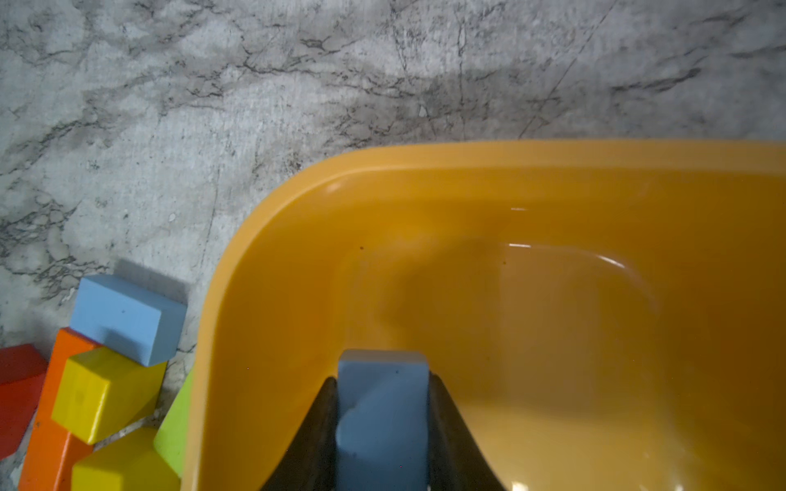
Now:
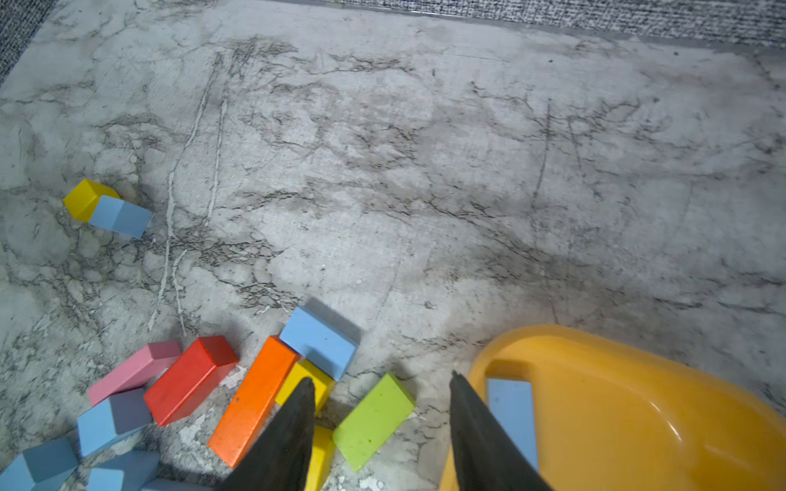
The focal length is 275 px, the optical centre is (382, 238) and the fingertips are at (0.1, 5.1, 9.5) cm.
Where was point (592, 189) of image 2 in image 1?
out of view
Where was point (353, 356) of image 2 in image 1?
[181, 324]
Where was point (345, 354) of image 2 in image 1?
[150, 326]
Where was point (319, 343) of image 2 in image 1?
[116, 320]
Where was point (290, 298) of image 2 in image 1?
[95, 270]
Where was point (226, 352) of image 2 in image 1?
[32, 363]
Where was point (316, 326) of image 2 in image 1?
[110, 297]
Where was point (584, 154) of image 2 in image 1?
out of view
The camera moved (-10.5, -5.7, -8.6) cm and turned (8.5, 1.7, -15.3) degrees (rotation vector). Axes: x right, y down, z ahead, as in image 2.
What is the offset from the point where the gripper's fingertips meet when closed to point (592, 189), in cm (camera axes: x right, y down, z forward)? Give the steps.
Same point in image 1: out of view, so can't triangulate
Depth by eye ≈ 23.9 cm
Right of the camera ≈ 18.3 cm
Down from the camera ≈ -4.0 cm
Offset = (right, down, depth) - fingertips = (18.3, -4.0, 23.9) - (0.1, 5.1, 9.5) = (18.2, -9.1, 14.4) cm
Would the fingertips close on that exact spot? no
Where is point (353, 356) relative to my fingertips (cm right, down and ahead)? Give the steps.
Same point in image 1: (181, 324)
Lens distortion: small
Corrected for the turn = (181, 324) rotated by (-8.5, -1.7, 15.3) degrees = (136, 311)
Parallax in x = 136 - 353 = -217 px
Pixels from centre = 136 - 382 = -246 px
Depth = (focal length × move right - pixels from centre × move ahead) / parallax = (275 × (-10.5) - (-246) × (-8.6)) / (-217) = (-2887.5 - 2115.6) / (-217) = -5003.1 / (-217) = 23.1 cm
Right of the camera ≈ -2.5 cm
Down from the camera ≈ 9.3 cm
Offset = (right, down, depth) - fingertips = (-2.5, 9.3, 23.1) - (0.1, 5.1, 9.5) = (-2.6, 4.2, 13.6) cm
Would the fingertips close on that exact spot? no
